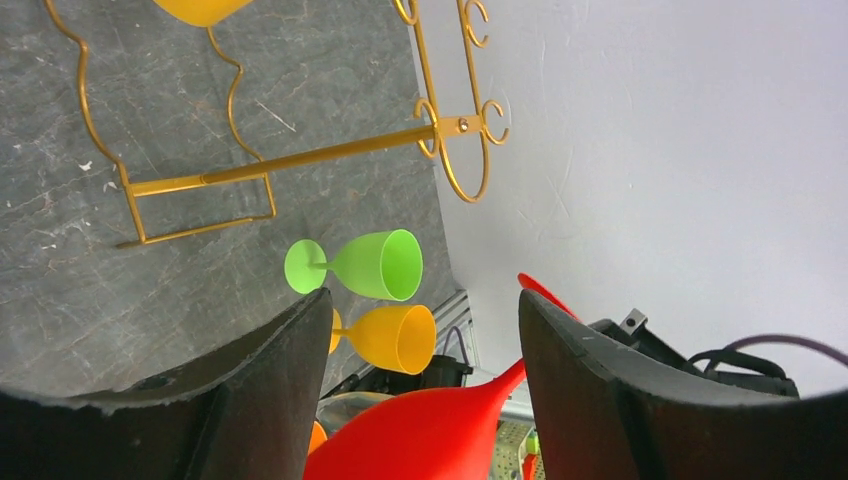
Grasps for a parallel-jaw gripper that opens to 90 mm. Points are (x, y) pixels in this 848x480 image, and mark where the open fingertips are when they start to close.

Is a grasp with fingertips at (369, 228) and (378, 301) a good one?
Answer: Yes

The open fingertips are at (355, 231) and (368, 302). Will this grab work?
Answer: Yes

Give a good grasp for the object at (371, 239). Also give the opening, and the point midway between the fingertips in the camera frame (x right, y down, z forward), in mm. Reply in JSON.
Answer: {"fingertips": [[373, 228], [374, 302]], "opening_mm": 90, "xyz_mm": [-70, 29, 531]}

